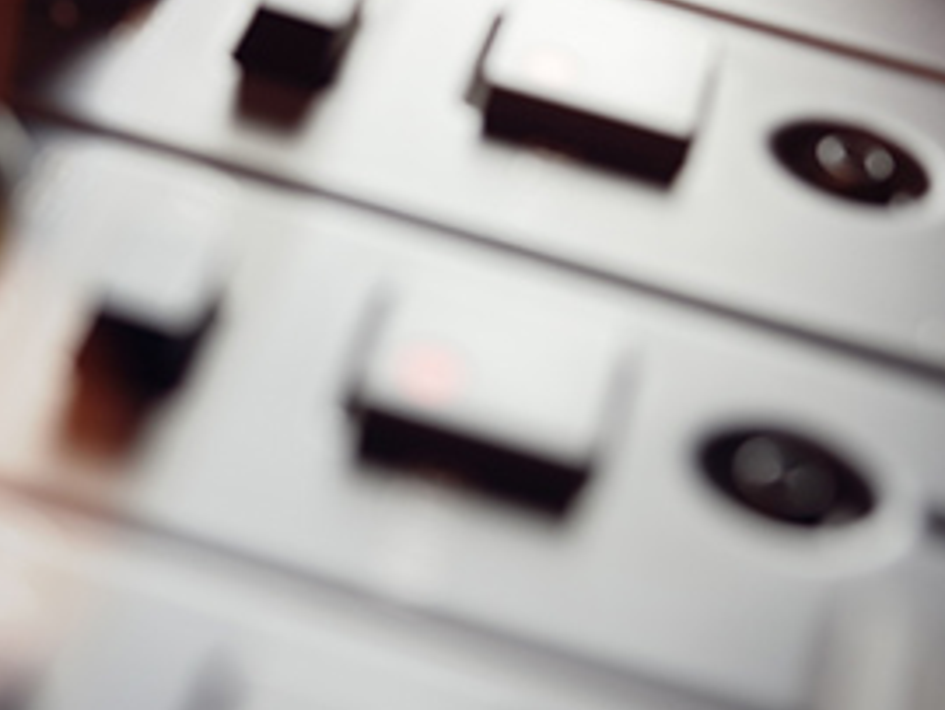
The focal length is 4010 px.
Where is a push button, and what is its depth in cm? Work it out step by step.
Pixel: (491, 396)
Edges: (355, 386), (617, 407)
Size in the image = sqrt((617 - 355)^2 + (407 - 386)^2) = 263 px
Physical size ≈ 1.1 cm
Distance = focal length * physical size / size in the image = 4010 * 1.1 / 263 = 16.8 cm
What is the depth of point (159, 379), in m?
0.160
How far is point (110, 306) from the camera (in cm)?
16.0
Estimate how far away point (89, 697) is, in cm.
14.6
